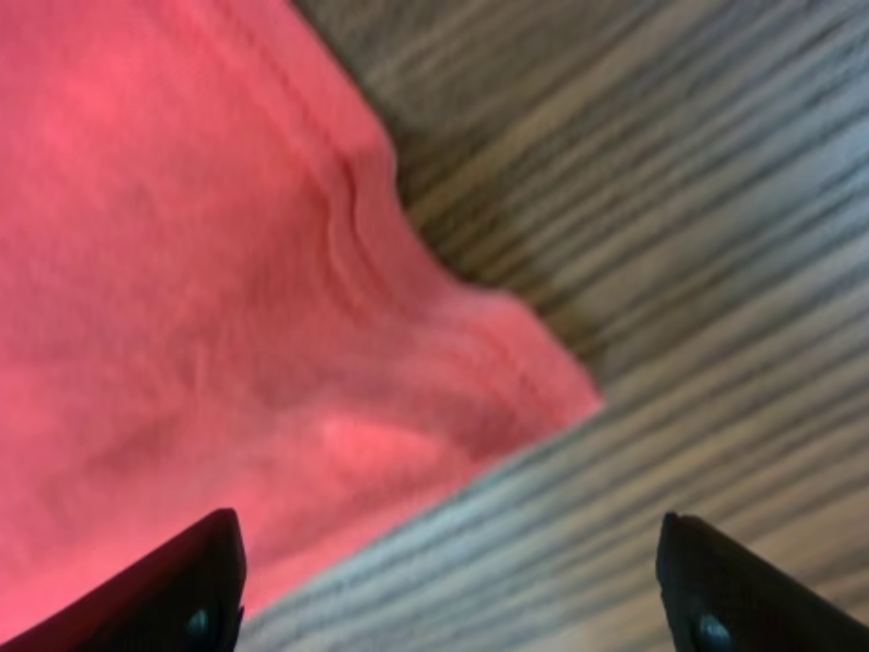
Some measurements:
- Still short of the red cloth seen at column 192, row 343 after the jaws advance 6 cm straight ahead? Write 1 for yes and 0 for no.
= 0
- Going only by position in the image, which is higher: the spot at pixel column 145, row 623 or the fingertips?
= the fingertips
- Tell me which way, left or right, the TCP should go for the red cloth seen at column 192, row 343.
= left
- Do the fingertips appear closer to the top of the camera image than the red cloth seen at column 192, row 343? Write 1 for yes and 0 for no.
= 0
